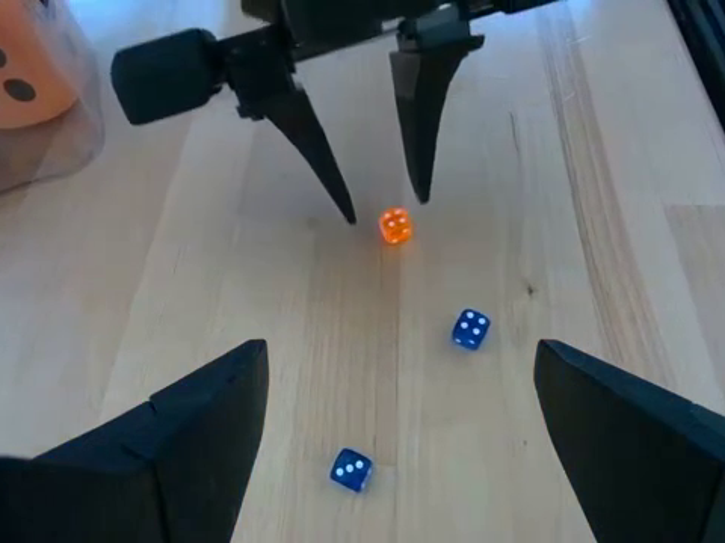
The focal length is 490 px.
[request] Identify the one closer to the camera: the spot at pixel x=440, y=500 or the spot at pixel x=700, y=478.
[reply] the spot at pixel x=700, y=478
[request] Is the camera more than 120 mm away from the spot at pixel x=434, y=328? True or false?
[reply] true
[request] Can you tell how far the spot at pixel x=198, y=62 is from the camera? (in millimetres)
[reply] 190 mm
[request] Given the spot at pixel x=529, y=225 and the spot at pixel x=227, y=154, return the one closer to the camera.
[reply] the spot at pixel x=529, y=225
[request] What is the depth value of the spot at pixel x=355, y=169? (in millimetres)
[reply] 293 mm
